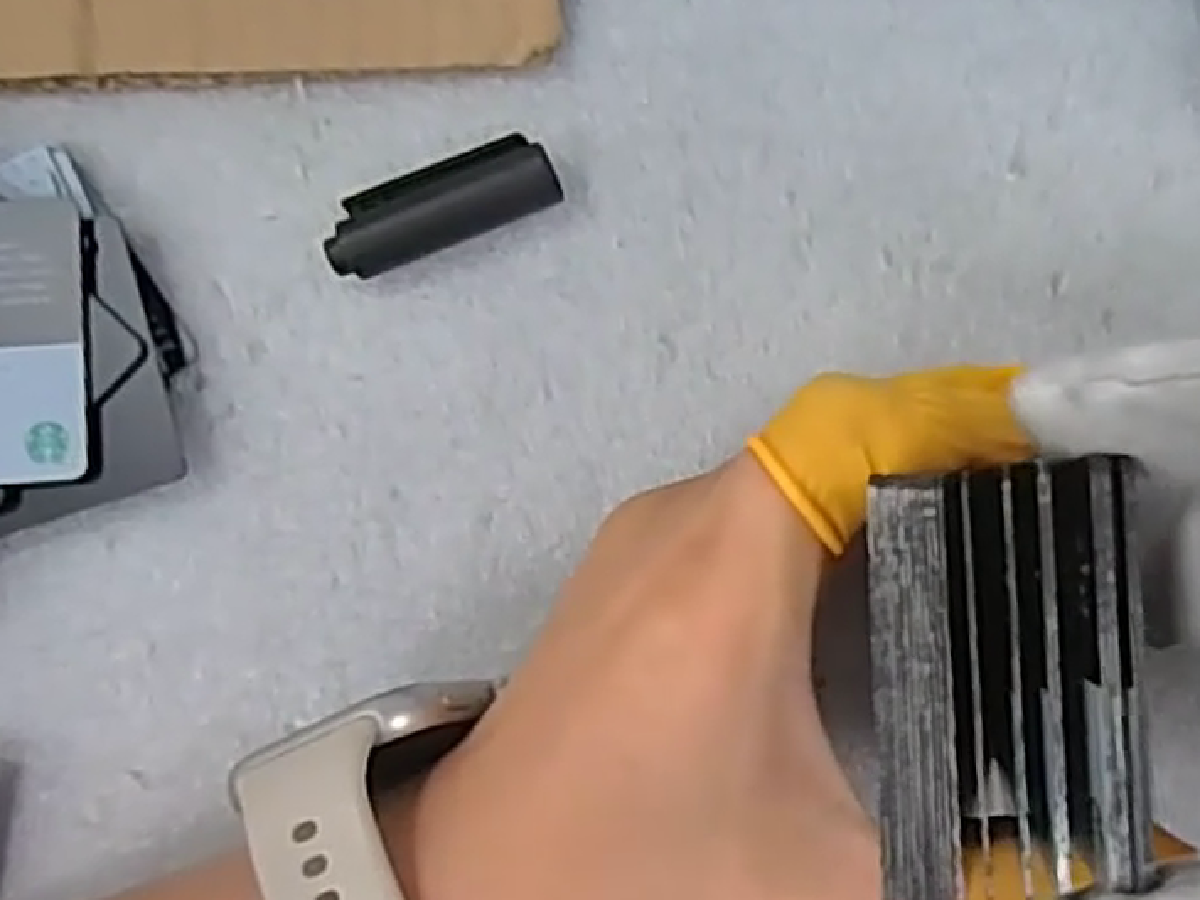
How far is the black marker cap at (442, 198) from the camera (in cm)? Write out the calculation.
Opposite edges: (324, 251), (552, 162)
Actual size: about 4.7 cm
Size in pixels = sqrt((552 - 324)^2 + (251 - 162)^2) = 245 px
Focal length: about 1220 px
Distance from the camera = focal length * actual size / size in pixels = 1220 * 4.7 / 245 = 23.4 cm
